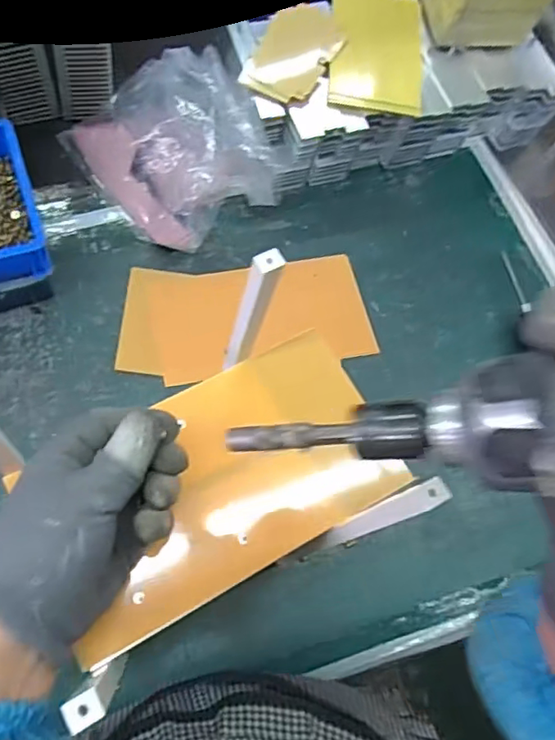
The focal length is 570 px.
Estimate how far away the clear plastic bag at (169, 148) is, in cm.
61.5
